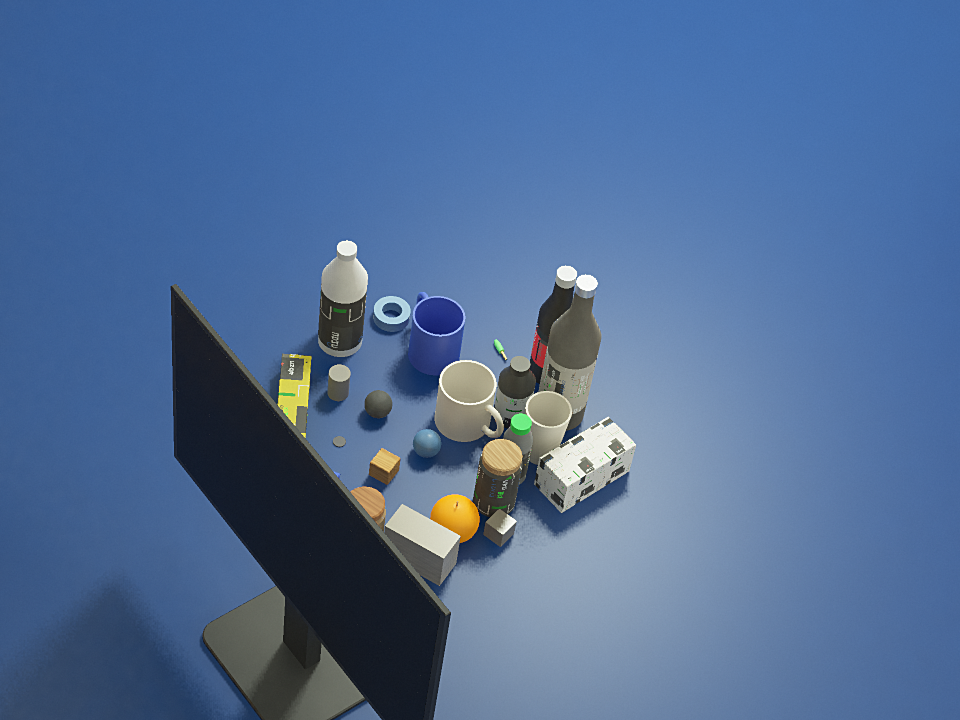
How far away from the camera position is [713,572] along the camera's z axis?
3066 mm

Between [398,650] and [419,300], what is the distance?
854 mm

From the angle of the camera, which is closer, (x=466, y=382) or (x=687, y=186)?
(x=466, y=382)

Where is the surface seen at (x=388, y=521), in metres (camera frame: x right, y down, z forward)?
(-0.130, 0.230, 2.979)

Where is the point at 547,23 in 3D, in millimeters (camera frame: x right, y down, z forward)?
(122, -610, 3793)

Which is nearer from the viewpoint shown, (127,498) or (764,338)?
(127,498)

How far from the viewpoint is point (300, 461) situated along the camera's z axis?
2.53m

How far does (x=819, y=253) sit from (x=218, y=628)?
4.037 feet

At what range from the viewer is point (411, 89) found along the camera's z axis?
3.65 metres

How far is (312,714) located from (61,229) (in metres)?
0.97

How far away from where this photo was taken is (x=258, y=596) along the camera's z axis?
9.677 feet

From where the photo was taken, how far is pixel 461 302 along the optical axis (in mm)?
3348

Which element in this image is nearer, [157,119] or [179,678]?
[179,678]

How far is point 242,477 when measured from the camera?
2.73 m

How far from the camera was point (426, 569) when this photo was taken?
2.99 meters

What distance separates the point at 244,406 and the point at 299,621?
0.36 m

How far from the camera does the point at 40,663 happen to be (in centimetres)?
285.8

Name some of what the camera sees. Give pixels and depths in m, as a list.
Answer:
- cube (499,527): 3.039 m
- monitor (300,552): 2.670 m
